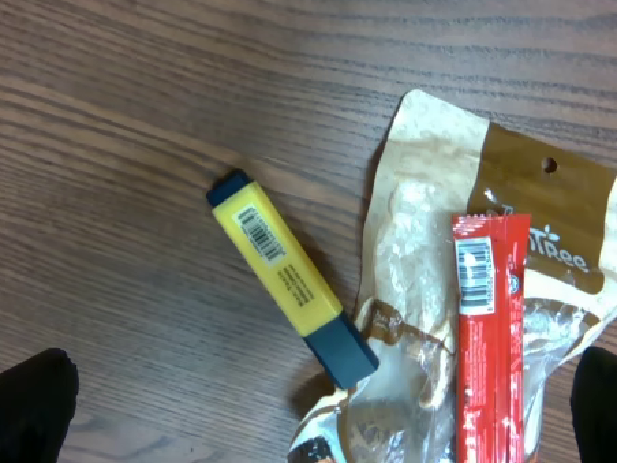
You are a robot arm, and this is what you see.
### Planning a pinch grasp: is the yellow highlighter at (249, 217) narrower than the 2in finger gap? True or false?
true

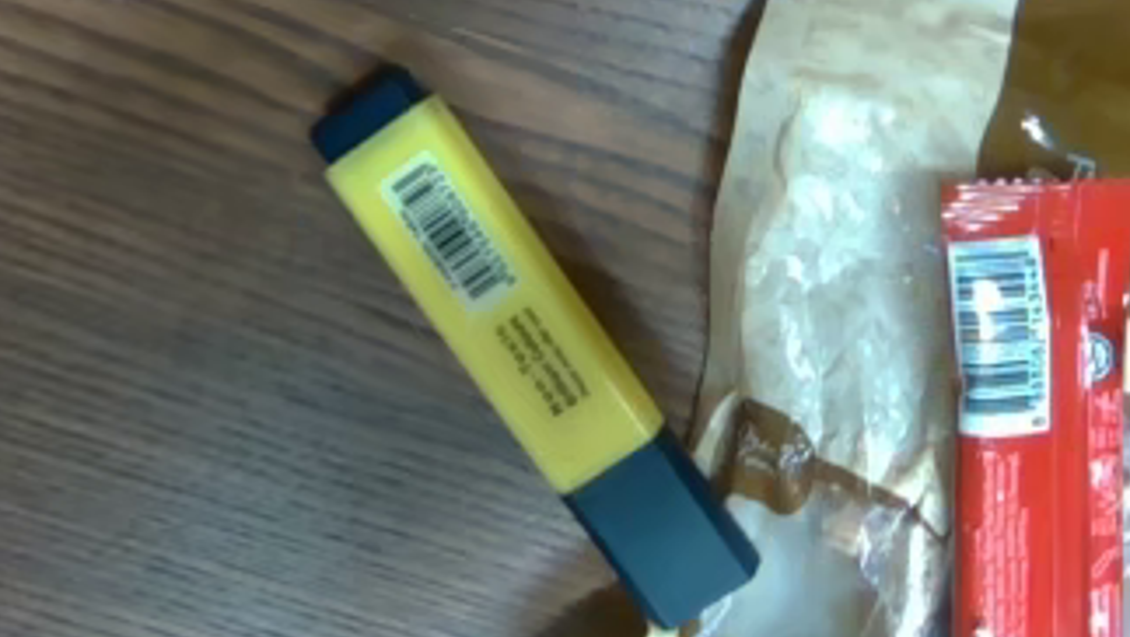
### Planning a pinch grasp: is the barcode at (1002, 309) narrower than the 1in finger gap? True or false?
true

